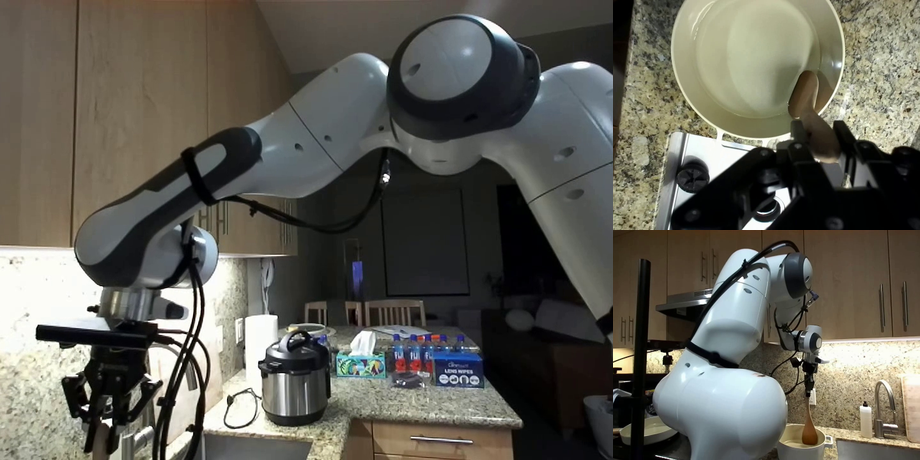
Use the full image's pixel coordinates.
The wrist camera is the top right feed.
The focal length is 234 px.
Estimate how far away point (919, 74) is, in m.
0.494
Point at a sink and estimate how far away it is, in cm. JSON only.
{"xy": [715, 156], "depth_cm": 63.7}
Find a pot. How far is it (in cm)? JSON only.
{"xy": [677, 72], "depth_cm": 32.4}
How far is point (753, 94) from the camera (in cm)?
44.2
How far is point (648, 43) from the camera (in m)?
0.405
